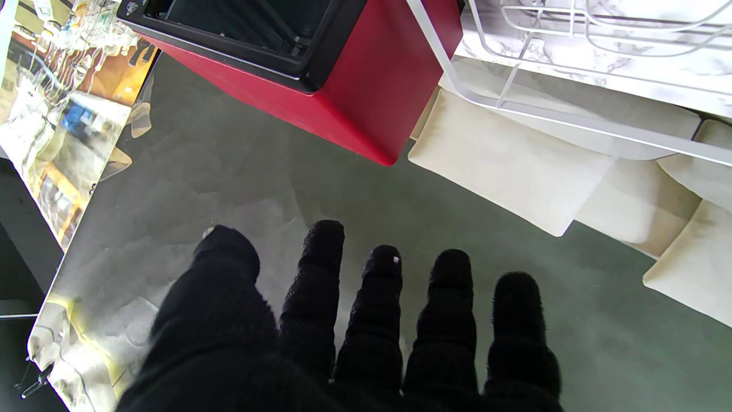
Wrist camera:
Could you estimate how much farther the spot at pixel (67,210) is from the camera than the spot at pixel (163,190)? -> About 63.5 centimeters.
What is the distance between the camera and the spot at pixel (63,159)? -> About 159.0 centimeters.
the depth at the spot at pixel (661,308)? -> About 44.5 centimeters.
What's the length of the vector from the spot at pixel (163,190) to the spot at pixel (67,210)? -> About 107.5 centimeters.
depth from camera for the spot at pixel (124,52) -> About 152.3 centimeters.
